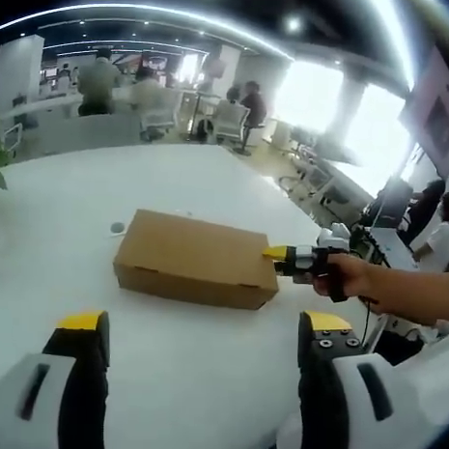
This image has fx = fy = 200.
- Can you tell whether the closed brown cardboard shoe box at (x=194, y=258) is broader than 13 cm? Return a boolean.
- true
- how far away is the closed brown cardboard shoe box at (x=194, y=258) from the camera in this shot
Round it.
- around 36 cm
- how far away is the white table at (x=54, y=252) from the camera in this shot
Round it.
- around 39 cm
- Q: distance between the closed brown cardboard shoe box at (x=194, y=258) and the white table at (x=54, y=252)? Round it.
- around 33 cm
